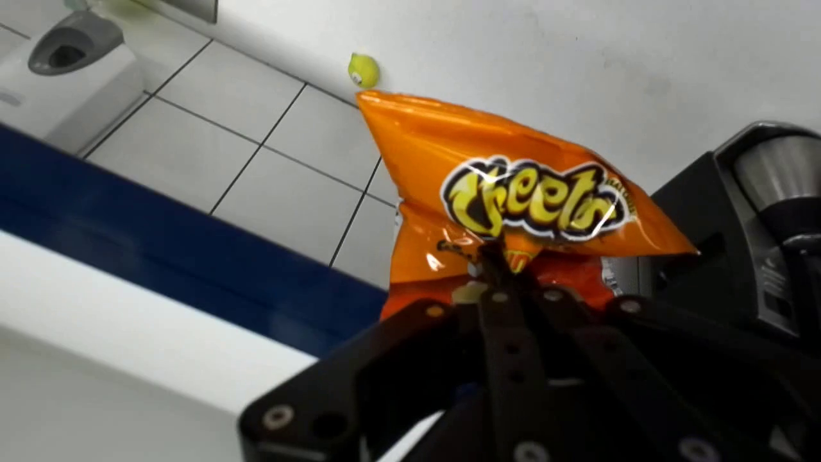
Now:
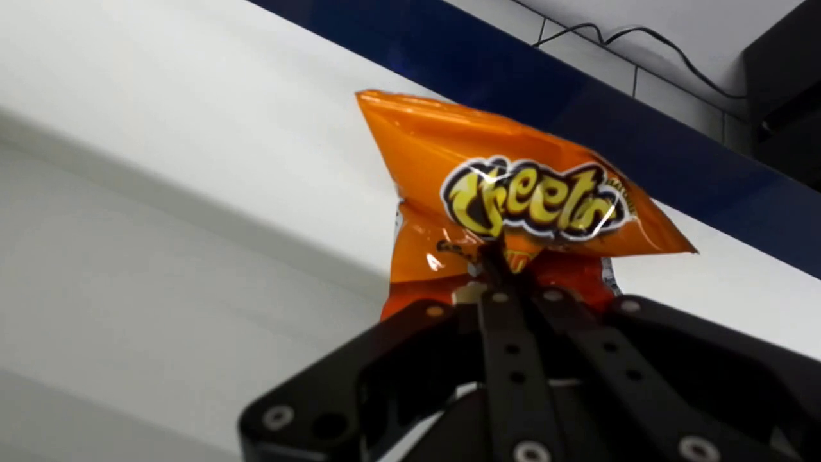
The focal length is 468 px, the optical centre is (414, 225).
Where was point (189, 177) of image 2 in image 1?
[149, 376]
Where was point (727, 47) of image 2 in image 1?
hidden
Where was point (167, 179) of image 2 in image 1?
[129, 375]
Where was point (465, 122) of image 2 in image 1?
moved
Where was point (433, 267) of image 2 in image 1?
moved
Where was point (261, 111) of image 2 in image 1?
[212, 355]
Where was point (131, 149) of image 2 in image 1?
[98, 355]
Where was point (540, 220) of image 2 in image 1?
moved
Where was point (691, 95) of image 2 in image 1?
hidden
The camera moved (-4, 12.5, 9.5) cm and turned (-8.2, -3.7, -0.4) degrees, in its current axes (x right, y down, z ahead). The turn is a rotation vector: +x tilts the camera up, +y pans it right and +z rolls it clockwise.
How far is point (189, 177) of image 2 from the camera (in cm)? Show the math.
In image 1: (149, 376)
Lens distortion: small
With the camera's turn undone = (149, 376) rotated by (8.2, 3.7, 0.4) degrees = (195, 300)
Parallax in y = 300 - 177 = 123 px
Pixels from centre = 300 - 225 = 75 px
Depth = (focal length * move down - pixels from centre * move ahead) / parallax = (468 * 12.5 - 75 * 9.5) / 123 = (5850 - 712.5) / 123 = 5137.5 / 123 = 41.8 cm
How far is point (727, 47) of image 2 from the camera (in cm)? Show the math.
In image 1: hidden, so can't triangulate
Depth: about 82.5 cm
